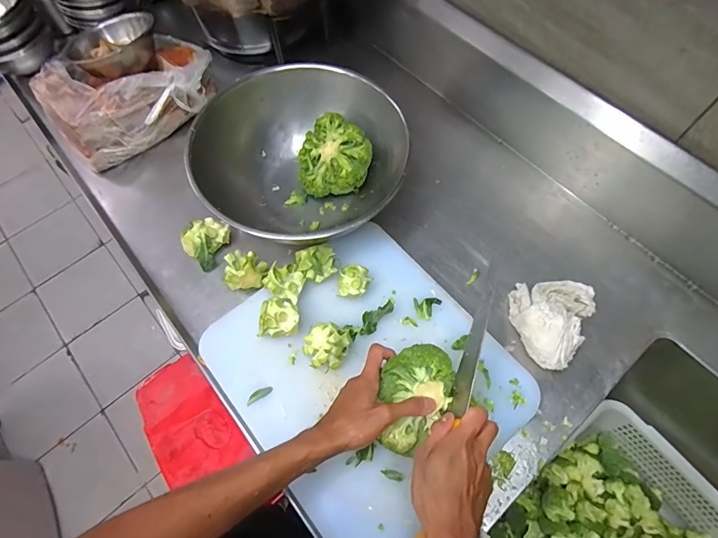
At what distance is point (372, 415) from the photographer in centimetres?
44.1

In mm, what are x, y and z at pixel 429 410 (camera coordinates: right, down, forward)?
(81, 163, 464)

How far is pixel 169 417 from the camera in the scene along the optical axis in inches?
40.71

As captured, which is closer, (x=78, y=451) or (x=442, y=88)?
(x=442, y=88)

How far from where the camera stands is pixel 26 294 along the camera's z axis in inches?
63.16

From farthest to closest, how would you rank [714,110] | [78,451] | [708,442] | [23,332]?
[23,332] > [78,451] > [708,442] > [714,110]

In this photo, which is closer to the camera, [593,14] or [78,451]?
[593,14]

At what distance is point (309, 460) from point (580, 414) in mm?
399

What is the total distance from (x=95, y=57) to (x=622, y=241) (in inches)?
38.56

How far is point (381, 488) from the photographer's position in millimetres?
515

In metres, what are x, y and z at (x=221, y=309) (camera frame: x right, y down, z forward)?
(-0.220, 0.065, 0.646)

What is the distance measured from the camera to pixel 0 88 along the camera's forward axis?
204.3 cm

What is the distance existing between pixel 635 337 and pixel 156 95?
2.933 ft

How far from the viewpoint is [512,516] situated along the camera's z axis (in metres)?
0.764

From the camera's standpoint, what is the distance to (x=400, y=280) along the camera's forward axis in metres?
0.638

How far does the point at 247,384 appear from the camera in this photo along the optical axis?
0.572 meters

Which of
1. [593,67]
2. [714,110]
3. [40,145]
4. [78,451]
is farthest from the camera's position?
[40,145]

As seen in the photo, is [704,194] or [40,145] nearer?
[704,194]

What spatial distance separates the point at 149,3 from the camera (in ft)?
3.079

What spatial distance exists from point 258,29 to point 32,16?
45.0cm

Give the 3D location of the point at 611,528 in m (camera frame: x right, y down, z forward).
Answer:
(0.472, 0.486, 0.756)

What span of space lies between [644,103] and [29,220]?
85.15 inches

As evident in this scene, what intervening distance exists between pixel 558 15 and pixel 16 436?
2.024m
